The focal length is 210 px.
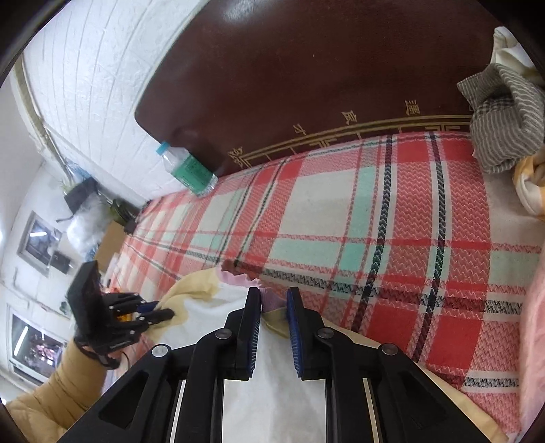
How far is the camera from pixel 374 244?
0.482ft

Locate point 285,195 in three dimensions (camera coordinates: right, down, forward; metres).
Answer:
(0.014, -0.052, 0.240)

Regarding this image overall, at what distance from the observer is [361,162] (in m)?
0.188

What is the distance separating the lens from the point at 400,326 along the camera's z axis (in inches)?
4.33

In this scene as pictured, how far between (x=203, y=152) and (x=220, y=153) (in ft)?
0.138

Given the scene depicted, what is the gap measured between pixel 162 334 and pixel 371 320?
0.875ft

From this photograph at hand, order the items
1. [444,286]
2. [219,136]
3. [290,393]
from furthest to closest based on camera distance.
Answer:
1. [219,136]
2. [290,393]
3. [444,286]

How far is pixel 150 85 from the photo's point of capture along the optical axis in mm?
228

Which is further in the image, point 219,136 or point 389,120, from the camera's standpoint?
point 219,136

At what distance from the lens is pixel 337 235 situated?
0.173 metres

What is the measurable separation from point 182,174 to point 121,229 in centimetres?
96.6

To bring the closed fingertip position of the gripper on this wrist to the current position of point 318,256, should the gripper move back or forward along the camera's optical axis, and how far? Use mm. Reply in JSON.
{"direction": "forward", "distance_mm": 48}

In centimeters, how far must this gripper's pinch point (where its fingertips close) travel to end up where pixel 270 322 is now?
2.5

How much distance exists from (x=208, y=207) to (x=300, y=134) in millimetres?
211

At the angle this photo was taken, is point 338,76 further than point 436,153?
Yes

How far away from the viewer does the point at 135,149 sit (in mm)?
473

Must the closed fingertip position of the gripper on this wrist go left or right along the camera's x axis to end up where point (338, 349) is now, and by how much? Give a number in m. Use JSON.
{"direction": "right", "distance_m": 0.023}

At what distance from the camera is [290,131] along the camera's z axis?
0.829 feet

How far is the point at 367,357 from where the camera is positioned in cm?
6.6

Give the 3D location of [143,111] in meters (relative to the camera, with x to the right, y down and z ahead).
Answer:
(-0.252, -0.249, 0.295)

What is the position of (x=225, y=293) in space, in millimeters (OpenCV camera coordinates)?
(-48, 54, 203)

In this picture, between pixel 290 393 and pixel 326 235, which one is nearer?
pixel 290 393

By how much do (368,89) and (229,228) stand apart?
0.244 metres

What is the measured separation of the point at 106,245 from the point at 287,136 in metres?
1.241

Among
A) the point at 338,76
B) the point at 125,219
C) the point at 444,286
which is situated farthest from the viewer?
the point at 125,219

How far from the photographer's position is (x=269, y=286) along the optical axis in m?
0.196

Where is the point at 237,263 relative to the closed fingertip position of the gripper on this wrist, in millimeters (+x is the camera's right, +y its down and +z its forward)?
(-42, -9, 112)
